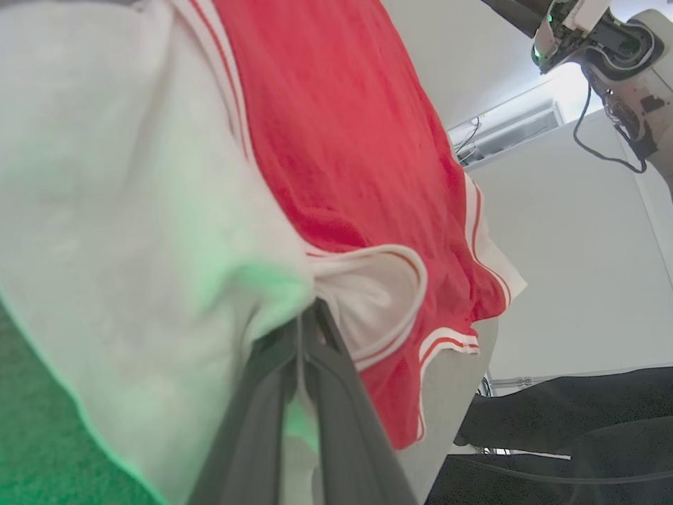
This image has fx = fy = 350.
- Depth estimate for the garment at x=333, y=140, please. Answer in millimetres.
- It's 152 millimeters away.
